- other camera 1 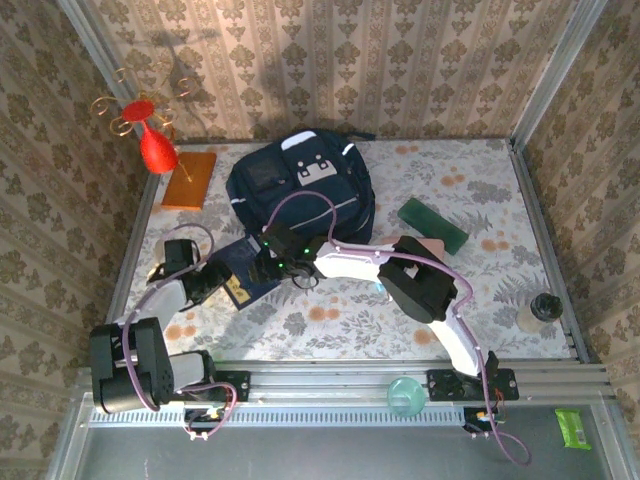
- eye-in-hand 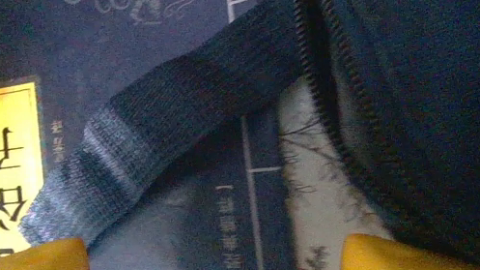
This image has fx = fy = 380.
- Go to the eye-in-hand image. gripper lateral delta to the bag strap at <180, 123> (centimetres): 1.0 left
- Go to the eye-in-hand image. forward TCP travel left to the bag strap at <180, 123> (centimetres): 2.6
